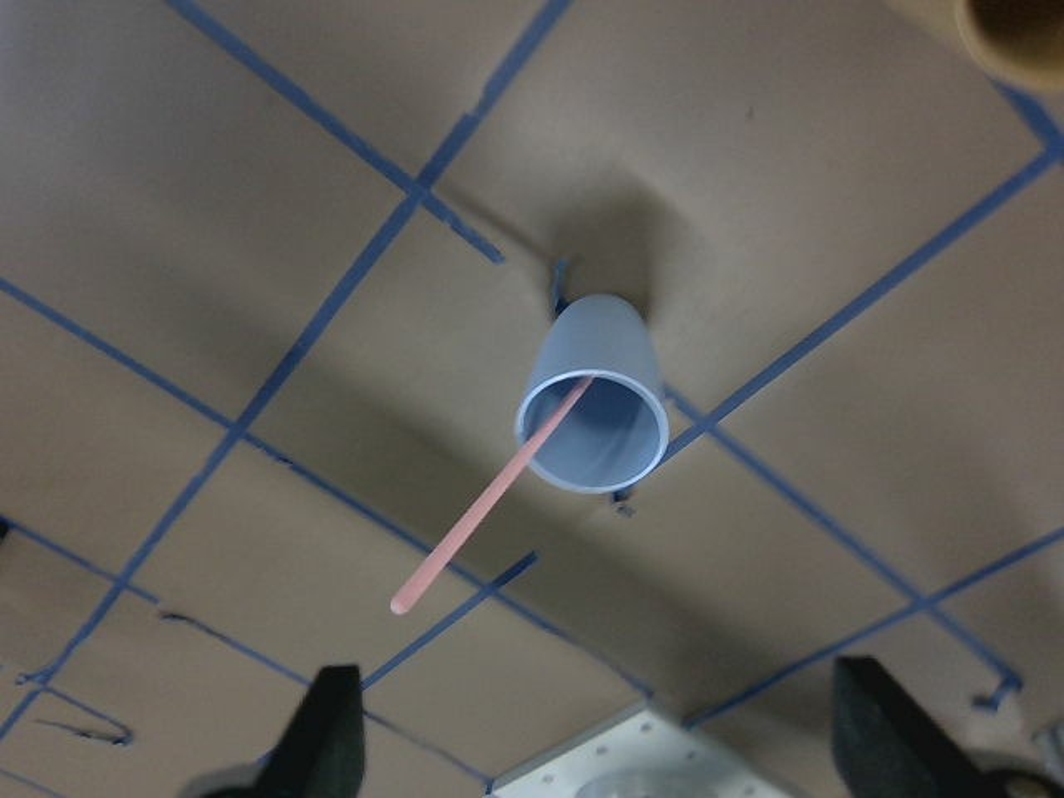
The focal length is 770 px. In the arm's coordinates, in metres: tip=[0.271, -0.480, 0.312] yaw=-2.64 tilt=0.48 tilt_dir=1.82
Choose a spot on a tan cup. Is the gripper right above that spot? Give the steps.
Tan cup: pixel (1014, 37)
Spot straight below the gripper: (627, 188)
Offset right in the image: about 0.147 m
Offset up in the image: about 0.087 m
Image right, in the arm's axes = (cos(yaw), sin(yaw)) = (cos(-2.64), sin(-2.64)) = (-0.877, -0.481)
Image up, in the arm's axes = (-sin(yaw), cos(yaw)) = (0.481, -0.877)
Move = offset right * image right + offset up * image up = 0.147 * (-0.877, -0.481) + 0.087 * (0.481, -0.877) = (-0.087, -0.147) m
Target = tip + move = (0.271, -0.480) + (-0.087, -0.147) = (0.184, -0.627) m
Distance to move = sqrt((-0.087)^2 + (-0.147)^2) = 0.171 m
Lined up (within 0.02 m)? 0.171 >= 0.02, so no
